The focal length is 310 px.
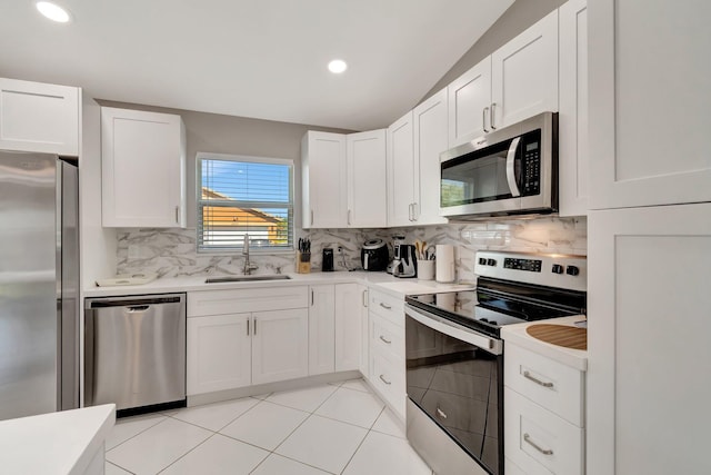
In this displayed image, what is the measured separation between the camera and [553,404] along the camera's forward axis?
1.05 metres

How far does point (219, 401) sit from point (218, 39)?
2.66m

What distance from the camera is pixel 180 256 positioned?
116 inches

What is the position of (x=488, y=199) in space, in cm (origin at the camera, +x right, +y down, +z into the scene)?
(72, -20, 169)

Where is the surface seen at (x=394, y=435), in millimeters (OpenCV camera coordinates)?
(261, 1307, 2055)

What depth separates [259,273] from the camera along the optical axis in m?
3.15

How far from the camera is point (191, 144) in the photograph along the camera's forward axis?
299 centimetres

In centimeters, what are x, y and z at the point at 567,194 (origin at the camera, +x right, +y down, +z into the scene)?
(90, -19, 133)

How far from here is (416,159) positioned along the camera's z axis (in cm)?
251

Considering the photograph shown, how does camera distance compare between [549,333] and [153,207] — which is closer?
[549,333]

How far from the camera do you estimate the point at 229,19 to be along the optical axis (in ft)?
6.23

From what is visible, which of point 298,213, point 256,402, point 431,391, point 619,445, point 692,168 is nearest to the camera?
point 692,168

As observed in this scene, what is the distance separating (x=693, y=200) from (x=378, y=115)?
2.82 meters

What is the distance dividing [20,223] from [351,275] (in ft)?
7.55

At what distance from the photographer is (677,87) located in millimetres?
727

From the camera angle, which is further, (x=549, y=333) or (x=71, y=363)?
(x=71, y=363)

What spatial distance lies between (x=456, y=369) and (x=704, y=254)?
3.53 feet

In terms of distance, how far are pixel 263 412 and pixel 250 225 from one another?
1.74 metres

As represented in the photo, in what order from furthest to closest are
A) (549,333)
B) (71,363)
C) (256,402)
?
(256,402) > (71,363) > (549,333)

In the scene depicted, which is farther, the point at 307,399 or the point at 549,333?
the point at 307,399

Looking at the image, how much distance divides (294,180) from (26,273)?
2.14 m

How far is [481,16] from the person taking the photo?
80.9 inches

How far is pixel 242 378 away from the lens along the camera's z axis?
2514mm
